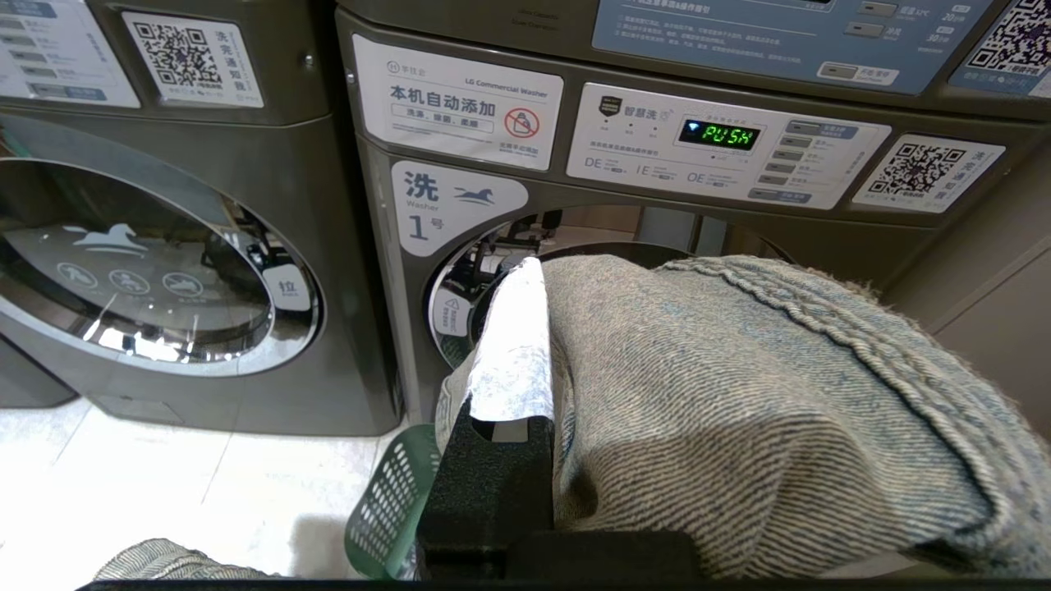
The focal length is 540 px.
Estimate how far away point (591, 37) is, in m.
0.429
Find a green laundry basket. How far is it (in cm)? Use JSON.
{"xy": [384, 518], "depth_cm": 95.3}
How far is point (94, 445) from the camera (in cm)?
116.8
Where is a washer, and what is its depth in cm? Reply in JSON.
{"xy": [797, 130], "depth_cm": 47.9}
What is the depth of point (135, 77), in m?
0.513
